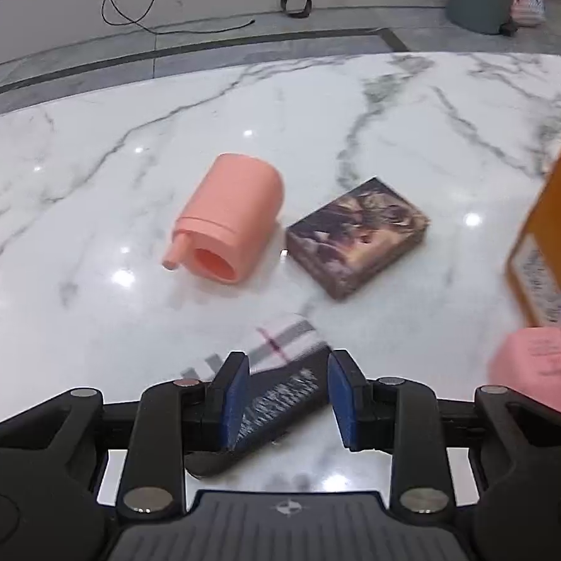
Along the image's vertical axis, the black zip case located at (280, 398) is displaced from the salmon-pink cylindrical container located at (232, 224) in this direction: down.
Left/right direction to push the salmon-pink cylindrical container located at (232, 224) to the dark illustrated card box located at (358, 237): right.
Toward the dark illustrated card box located at (358, 237), the black zip case located at (280, 398) must move in the image in this vertical direction: up.
